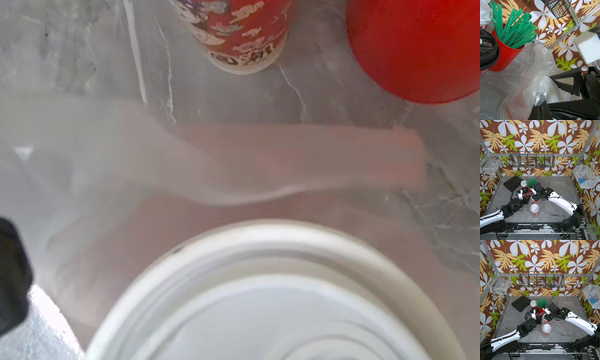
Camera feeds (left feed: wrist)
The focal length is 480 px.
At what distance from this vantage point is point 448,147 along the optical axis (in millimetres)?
295

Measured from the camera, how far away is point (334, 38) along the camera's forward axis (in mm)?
307

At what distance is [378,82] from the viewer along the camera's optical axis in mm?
299

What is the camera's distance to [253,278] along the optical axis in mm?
87

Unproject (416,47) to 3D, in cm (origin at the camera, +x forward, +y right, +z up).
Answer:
(23.5, 8.8, 6.2)

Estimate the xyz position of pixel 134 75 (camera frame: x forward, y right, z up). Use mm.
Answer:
(315, -69, 65)

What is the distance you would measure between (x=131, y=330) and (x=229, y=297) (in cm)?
1.9

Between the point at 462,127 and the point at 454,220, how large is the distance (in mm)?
55

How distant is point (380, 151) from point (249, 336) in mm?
233

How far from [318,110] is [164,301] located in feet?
0.77

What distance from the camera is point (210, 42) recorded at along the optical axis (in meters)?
0.25

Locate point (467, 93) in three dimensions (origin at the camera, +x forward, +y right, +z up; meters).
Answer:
(0.285, 0.139, 0.049)

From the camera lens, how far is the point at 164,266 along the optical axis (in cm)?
8.9

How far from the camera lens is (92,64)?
318 mm

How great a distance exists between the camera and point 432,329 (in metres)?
0.09

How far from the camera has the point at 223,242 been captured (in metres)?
0.09
